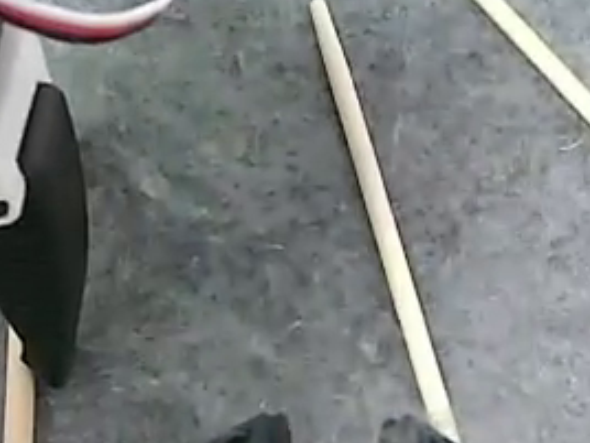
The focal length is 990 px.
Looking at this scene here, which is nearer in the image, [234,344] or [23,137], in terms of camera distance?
[23,137]

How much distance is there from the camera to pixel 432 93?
25.7 centimetres

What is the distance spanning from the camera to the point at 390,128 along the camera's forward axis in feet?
0.827

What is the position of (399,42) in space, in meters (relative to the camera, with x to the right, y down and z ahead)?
(0.028, -0.047, 0.263)

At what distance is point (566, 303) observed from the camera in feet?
0.774

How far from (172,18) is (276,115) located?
0.123 feet

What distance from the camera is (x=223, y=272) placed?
0.232 m

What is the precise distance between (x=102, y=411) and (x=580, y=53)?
0.508 feet

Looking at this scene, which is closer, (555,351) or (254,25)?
(555,351)

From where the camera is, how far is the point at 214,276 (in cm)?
23.1

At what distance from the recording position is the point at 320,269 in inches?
9.21

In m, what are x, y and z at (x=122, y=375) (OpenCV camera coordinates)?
(-0.038, 0.034, 0.220)

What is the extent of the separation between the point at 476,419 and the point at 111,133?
110mm

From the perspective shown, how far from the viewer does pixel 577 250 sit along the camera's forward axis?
0.794ft

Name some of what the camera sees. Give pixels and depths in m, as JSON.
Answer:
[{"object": "chopstick", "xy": [381, 217], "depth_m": 0.239}]

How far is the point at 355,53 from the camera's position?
26.0 cm

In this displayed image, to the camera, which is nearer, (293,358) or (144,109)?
(293,358)

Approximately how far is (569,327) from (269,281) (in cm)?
7.3
